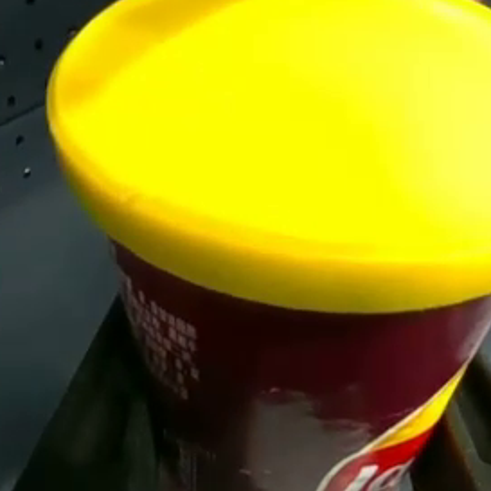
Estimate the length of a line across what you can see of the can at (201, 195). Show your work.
Real size: about 6.1 cm
Endpoints: (49, 94), (461, 370)
Apparent size = sqrt((461 - 49)^2 + (370 - 94)^2) = 496 px
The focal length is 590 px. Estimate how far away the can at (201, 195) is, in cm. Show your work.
Distance = focal length * real size / apparent size = 590 * 6.1 / 496 = 7.3 cm
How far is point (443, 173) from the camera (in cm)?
6.1
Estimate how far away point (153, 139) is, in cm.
6.4
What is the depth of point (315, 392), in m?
0.070
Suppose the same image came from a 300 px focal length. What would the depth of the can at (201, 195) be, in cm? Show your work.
Distance = focal length * real size / apparent size = 300 * 6.1 / 496 = 3.7 cm
